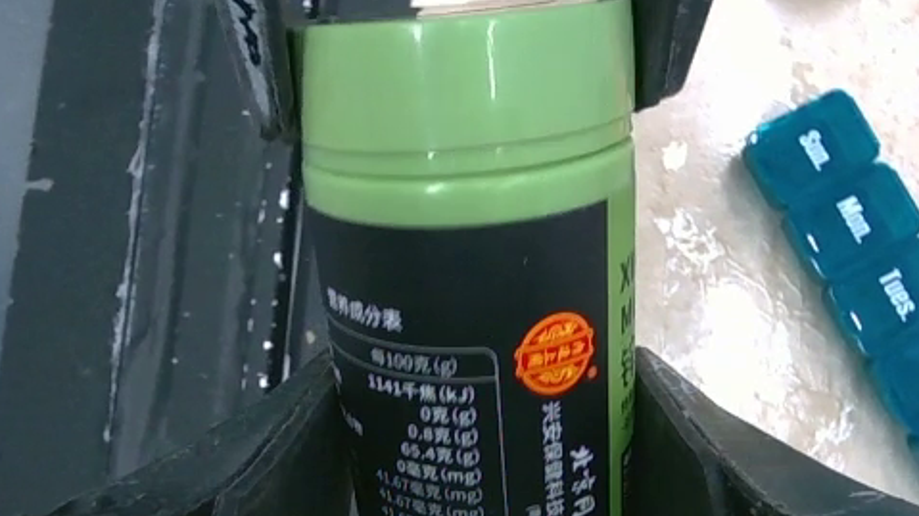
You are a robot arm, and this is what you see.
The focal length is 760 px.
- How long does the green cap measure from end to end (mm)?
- It's about 43 mm long.
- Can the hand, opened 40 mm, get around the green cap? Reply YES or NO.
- YES
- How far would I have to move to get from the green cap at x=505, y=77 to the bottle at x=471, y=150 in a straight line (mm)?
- They're about 9 mm apart.
